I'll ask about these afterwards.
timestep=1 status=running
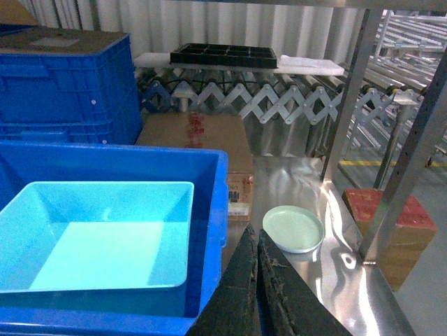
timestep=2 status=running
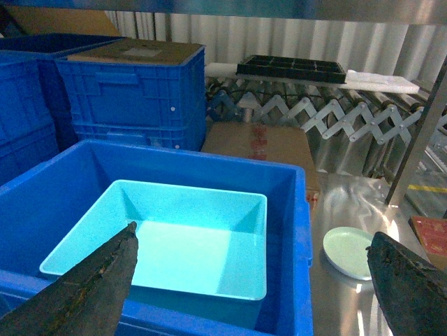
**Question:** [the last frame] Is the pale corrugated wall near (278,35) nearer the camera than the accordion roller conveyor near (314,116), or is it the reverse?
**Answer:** I'd say the accordion roller conveyor.

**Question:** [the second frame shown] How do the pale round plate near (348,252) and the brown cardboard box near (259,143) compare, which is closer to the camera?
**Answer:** The pale round plate is closest.

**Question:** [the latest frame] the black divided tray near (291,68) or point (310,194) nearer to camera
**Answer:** Point (310,194) is closer to the camera.

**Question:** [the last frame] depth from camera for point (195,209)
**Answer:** Maybe 60 cm.

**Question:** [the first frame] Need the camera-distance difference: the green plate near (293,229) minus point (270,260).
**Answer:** About 80 cm.

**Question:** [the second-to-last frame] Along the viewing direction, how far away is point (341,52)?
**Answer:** I'd estimate 171 cm.

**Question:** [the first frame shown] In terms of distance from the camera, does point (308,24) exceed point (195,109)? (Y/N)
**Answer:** Y

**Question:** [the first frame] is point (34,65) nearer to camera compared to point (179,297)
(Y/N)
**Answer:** N

